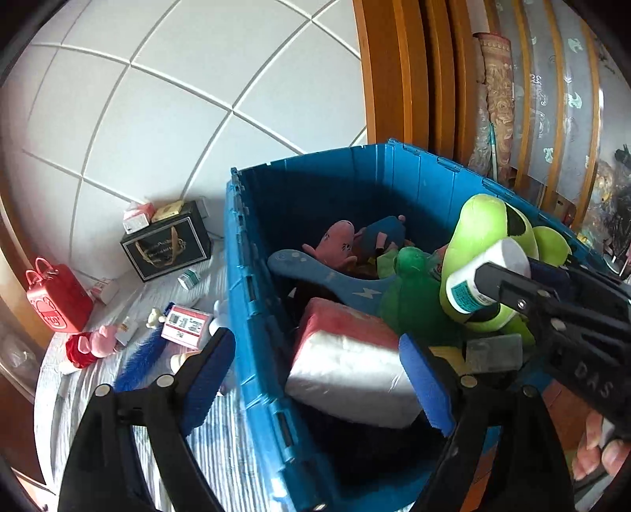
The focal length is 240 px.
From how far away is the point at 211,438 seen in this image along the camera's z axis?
12.93 inches

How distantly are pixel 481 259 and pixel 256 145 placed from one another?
76.0cm

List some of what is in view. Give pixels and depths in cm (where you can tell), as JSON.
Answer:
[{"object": "striped cloth", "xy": [221, 445], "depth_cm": 32.0}, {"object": "red dress", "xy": [89, 348]}, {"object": "blue paddle", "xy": [315, 275], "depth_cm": 32.1}, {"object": "red-and-white carton", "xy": [185, 325], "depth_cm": 46.9}, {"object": "black gift box", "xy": [168, 245], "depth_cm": 66.2}, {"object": "red case", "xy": [55, 299]}]

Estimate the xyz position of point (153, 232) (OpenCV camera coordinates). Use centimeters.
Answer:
(-49.6, -10.3, 61.8)

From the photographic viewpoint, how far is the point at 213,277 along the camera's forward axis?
0.679m

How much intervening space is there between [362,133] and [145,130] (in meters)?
0.753

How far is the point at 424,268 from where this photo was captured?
24.4 cm

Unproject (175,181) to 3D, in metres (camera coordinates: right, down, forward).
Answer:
(-0.465, -0.285, 0.675)

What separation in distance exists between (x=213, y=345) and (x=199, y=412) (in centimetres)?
3.2

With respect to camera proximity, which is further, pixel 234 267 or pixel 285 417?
pixel 234 267

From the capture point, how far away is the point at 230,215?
0.978 feet

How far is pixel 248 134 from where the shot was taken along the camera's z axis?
67.3cm

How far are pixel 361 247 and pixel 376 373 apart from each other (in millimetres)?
423

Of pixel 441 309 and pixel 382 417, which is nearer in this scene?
pixel 382 417

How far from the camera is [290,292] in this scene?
0.394 meters

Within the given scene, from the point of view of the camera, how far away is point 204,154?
663 mm

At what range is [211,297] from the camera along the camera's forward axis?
24.12 inches
